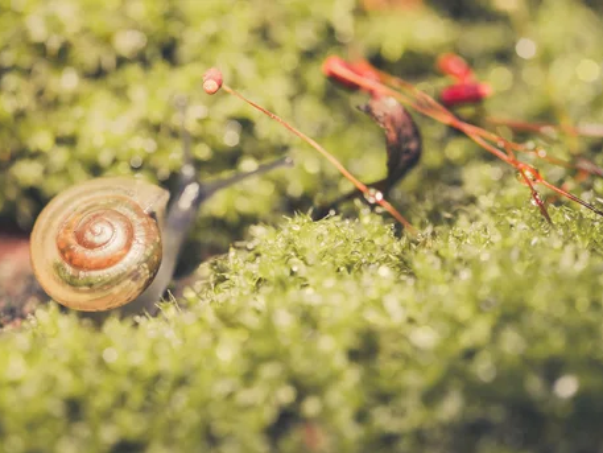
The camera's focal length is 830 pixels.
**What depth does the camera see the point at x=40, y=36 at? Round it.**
Roughly 0.06 m.

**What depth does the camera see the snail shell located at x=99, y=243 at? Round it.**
Roughly 0.05 m.

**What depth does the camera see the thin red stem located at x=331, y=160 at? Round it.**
Roughly 0.05 m.

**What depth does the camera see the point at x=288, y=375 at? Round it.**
Roughly 0.04 m.

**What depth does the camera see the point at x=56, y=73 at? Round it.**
Roughly 0.06 m.

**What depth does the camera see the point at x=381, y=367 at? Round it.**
Roughly 0.04 m.

